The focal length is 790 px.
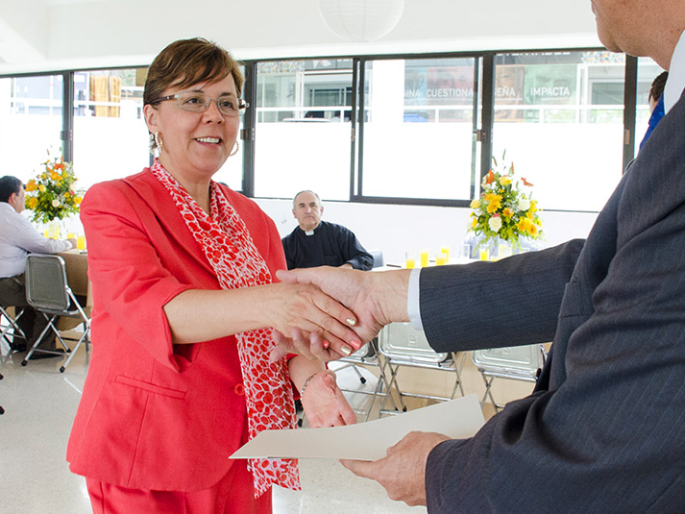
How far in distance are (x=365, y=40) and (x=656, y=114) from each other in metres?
4.71

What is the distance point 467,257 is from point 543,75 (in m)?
2.67

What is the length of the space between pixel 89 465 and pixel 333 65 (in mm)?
7830

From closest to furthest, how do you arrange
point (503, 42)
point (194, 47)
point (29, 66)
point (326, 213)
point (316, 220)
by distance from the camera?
point (194, 47) → point (316, 220) → point (503, 42) → point (326, 213) → point (29, 66)

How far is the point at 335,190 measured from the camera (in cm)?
914

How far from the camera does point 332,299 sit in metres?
1.54

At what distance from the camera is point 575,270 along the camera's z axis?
835 mm

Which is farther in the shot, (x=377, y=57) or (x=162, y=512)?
(x=377, y=57)

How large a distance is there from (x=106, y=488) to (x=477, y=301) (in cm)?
88

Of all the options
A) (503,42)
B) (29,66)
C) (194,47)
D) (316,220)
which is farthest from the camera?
(29,66)

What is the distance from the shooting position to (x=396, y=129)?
8735 millimetres

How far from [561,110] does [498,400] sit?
12.4 feet

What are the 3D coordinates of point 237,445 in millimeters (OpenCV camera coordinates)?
(-217, 391, 1676)

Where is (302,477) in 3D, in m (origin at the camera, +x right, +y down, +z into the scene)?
(-0.21, 1.15, 4.21)

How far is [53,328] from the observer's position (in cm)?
672

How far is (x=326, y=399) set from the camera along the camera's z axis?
1.63 m

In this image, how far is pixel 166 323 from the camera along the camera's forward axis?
5.01ft

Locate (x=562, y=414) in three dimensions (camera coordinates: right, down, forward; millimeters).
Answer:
(201, 144, 722)

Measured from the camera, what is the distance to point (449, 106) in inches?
332

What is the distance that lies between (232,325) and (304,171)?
7866mm

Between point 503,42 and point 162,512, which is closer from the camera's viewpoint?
point 162,512

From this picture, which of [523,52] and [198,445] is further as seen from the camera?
[523,52]

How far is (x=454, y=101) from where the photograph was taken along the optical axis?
27.5 ft
